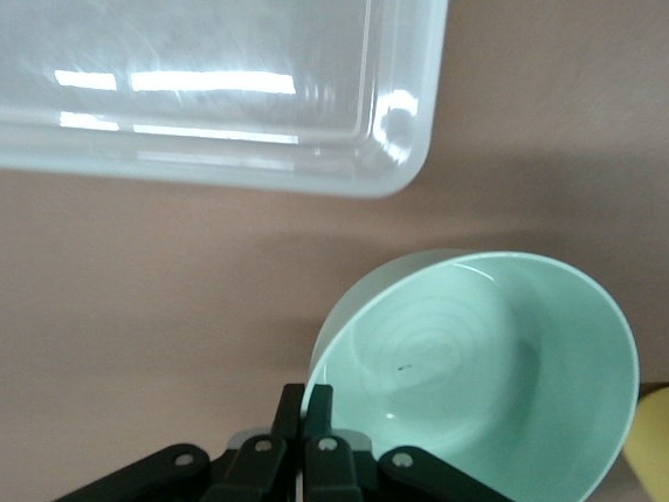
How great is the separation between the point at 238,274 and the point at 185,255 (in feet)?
0.092

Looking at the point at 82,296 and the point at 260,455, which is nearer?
the point at 260,455

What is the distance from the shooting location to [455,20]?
20.0 cm

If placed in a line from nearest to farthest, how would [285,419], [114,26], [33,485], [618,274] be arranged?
1. [285,419]
2. [114,26]
3. [618,274]
4. [33,485]

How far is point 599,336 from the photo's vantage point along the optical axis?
6.31 inches

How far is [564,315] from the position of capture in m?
0.174

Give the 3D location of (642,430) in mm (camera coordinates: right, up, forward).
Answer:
(159, -92, 230)

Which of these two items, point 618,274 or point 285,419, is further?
point 618,274

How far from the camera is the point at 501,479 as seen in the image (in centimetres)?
19.2

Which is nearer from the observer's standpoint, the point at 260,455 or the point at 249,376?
the point at 260,455

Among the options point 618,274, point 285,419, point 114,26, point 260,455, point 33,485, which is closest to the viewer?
point 260,455

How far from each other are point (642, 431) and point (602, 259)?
9.2 centimetres

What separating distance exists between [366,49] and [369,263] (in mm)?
100

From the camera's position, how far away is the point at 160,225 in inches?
8.92

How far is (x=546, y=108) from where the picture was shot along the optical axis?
0.683 ft

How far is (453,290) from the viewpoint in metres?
0.200

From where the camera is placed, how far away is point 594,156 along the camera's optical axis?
0.213 m

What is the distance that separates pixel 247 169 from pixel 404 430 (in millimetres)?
144

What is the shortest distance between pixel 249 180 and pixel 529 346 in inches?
5.87

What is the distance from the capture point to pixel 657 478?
0.212 m

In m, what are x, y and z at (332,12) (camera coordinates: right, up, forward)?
(-0.001, 0.106, 0.202)

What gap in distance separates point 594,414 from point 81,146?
0.253m

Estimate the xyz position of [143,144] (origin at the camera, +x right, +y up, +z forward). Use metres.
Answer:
(-0.092, 0.051, 0.217)
